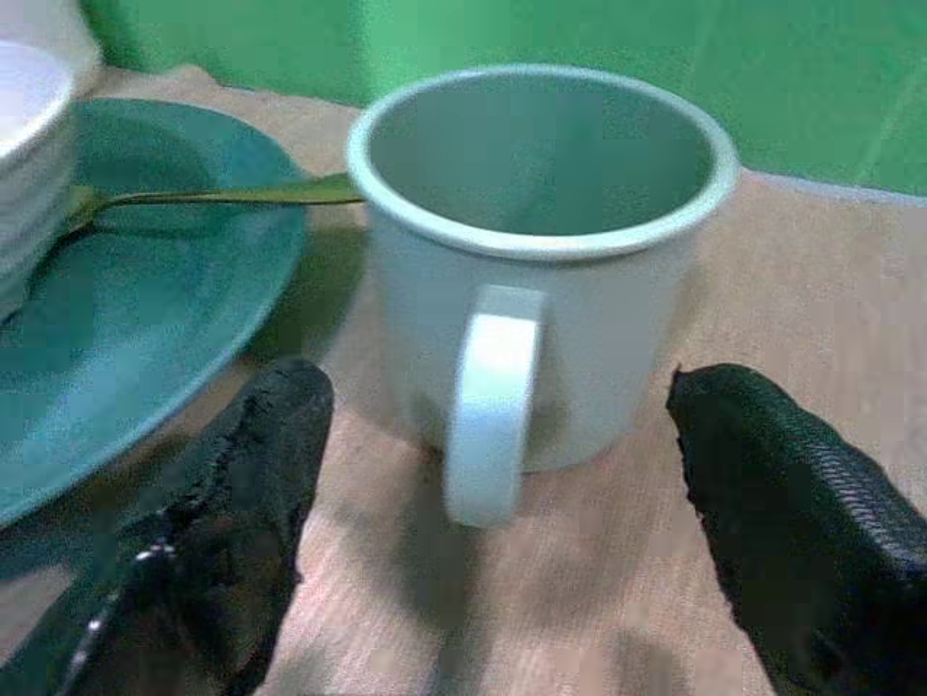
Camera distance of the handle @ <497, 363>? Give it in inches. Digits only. 3.8
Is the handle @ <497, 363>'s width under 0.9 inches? yes
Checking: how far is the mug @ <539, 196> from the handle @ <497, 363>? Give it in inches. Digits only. 3.5
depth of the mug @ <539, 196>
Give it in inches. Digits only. 6.7
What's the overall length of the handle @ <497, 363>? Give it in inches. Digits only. 1.7
